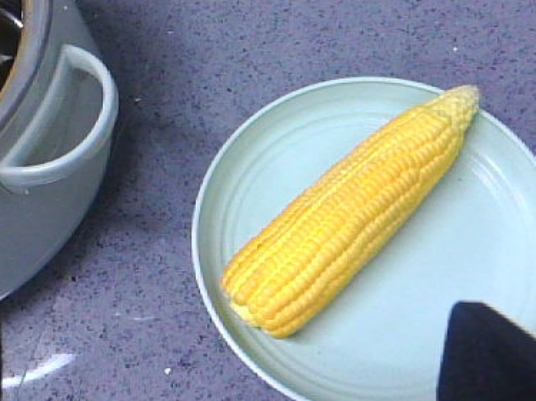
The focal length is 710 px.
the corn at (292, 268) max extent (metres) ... 0.178
